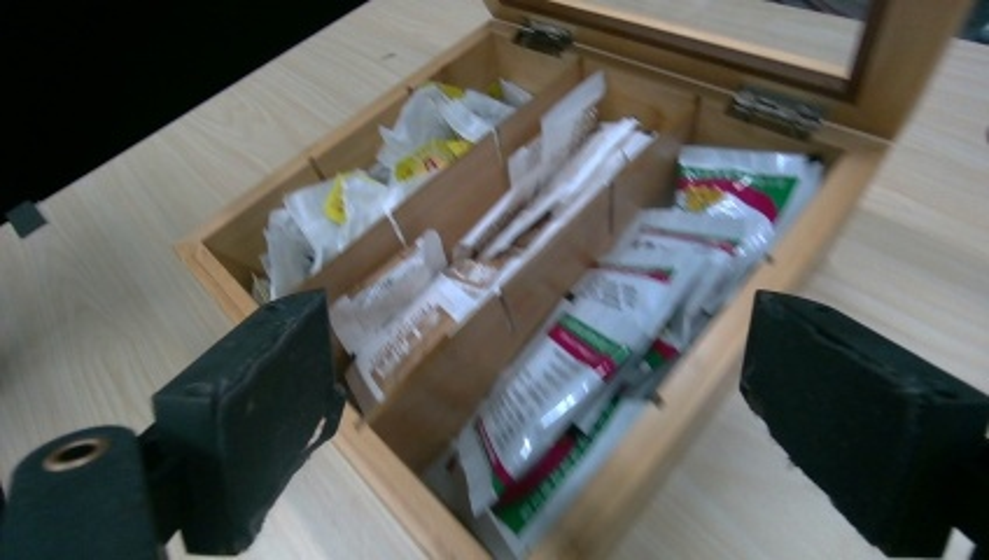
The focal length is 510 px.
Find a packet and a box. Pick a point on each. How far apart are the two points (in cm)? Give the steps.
Packet: pixel (365, 309), depth ≈ 23.4 cm
Box: pixel (710, 87), depth ≈ 23.6 cm
Offset in the image plane ≈ 19.1 cm
Depth offset = 23.6 − 23.4 = 0.2 cm
Total distance = √(offset in the image plane² + depth offset²) = √(19.1² + 0.2²) = 19.1 cm
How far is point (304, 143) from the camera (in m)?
0.404
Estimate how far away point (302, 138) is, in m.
0.409
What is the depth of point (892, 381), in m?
0.062
